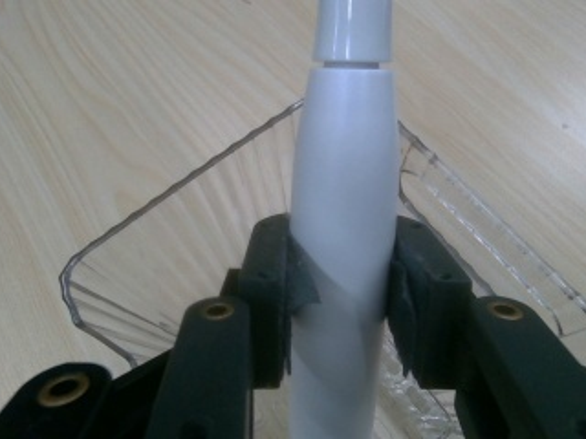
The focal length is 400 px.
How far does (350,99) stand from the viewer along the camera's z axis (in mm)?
80

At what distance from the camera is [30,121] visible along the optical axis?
25.3 cm

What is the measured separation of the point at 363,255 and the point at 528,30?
281mm

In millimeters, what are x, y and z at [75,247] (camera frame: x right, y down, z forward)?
(-116, 15, 214)

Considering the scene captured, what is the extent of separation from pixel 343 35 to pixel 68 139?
0.222m

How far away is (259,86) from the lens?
259mm

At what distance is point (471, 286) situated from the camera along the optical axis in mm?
72

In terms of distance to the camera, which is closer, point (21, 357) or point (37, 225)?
point (21, 357)

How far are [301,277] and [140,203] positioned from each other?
16.3 cm

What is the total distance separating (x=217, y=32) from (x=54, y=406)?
28.0 centimetres

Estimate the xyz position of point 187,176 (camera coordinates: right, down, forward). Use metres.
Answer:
(-0.060, -0.025, 0.229)

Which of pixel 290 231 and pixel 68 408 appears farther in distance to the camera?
pixel 290 231

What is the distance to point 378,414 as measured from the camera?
17.4cm

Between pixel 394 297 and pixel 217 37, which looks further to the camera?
pixel 217 37

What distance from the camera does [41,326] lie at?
19.7 centimetres

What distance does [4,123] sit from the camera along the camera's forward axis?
25.3cm

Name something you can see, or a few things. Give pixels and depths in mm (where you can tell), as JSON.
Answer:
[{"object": "clear box", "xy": [140, 227]}, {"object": "white handle", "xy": [343, 203], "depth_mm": 83}]

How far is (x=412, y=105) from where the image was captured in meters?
0.249
